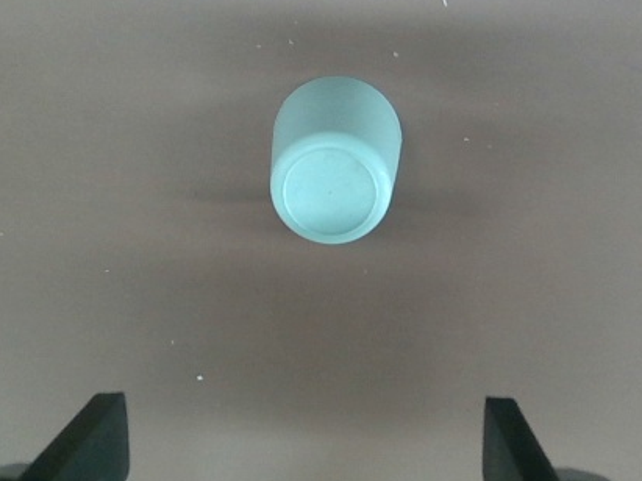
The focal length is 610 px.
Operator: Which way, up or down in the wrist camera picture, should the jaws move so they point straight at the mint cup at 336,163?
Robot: Camera frame says up.
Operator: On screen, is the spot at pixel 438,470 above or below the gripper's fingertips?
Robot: In the image, the spot at pixel 438,470 is below the gripper's fingertips.
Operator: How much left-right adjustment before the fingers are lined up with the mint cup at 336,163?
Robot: Just about 5 millimetres right.
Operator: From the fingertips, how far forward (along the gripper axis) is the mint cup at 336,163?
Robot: Estimated 116 millimetres.
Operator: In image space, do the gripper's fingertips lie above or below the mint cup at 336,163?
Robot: The gripper's fingertips appear below the mint cup at 336,163 in the photo.
